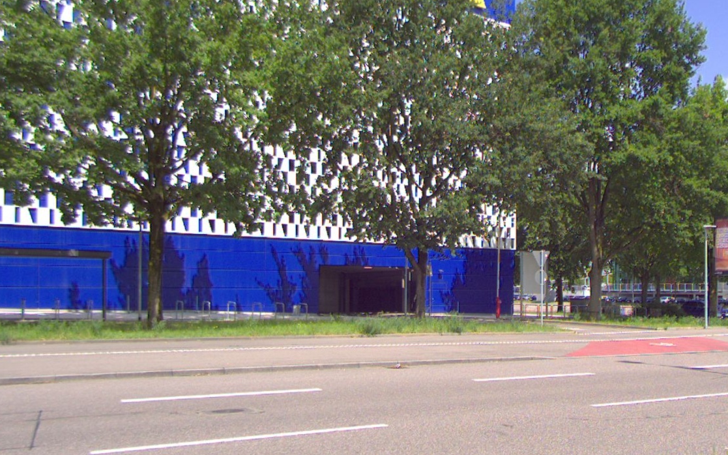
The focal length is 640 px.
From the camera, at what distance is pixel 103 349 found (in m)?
15.4

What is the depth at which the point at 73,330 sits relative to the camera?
18.4 metres

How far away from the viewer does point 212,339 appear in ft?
59.9

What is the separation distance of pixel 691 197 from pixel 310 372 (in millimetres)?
27908

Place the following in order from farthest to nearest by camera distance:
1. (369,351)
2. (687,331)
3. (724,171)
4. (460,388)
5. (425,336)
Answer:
(724,171) → (687,331) → (425,336) → (369,351) → (460,388)

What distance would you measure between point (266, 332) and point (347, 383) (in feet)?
32.1

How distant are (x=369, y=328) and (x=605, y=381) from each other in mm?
11635

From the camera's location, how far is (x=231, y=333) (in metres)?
19.6

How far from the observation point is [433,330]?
72.1 feet

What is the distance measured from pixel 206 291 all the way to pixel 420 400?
99.3ft

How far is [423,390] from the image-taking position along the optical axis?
9628 millimetres

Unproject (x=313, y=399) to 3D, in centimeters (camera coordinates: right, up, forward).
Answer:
(-70, -229, 884)

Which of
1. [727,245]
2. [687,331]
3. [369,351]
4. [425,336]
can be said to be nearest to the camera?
[369,351]

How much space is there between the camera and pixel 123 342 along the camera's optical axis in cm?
1699

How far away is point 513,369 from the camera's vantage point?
12844 mm

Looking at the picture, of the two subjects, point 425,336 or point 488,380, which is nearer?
point 488,380

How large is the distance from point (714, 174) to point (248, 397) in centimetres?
3221

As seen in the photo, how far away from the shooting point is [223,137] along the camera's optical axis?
21603mm

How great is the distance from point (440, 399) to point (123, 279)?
2991 cm

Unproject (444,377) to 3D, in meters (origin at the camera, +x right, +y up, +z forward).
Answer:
(1.48, -2.64, 11.56)

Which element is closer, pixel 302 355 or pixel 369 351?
pixel 302 355

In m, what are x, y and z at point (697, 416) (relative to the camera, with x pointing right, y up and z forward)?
(4.03, -2.18, 7.23)

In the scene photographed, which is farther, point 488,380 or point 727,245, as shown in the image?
point 727,245
